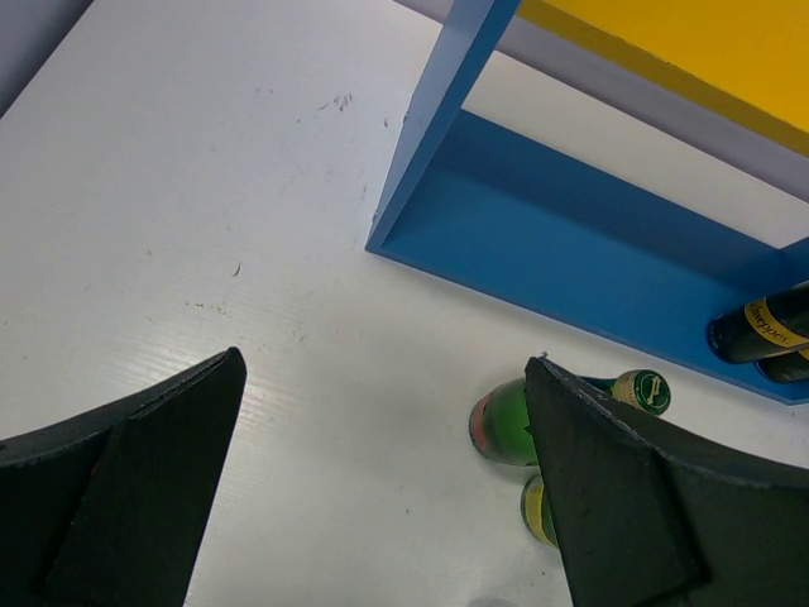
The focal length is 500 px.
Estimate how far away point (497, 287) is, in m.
0.473
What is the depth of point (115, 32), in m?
0.453
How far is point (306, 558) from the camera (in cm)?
36.2
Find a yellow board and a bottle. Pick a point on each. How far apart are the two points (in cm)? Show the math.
Yellow board: at (735, 56), depth ≈ 24.6 cm
Bottle: at (771, 325), depth ≈ 45.2 cm
Difference in the image plane ≈ 22.5 cm
Depth difference = 45.2 - 24.6 = 20.6 cm
Distance = √(difference in the image plane² + depth difference²) = √(22.5² + 20.6²) = 30.5 cm
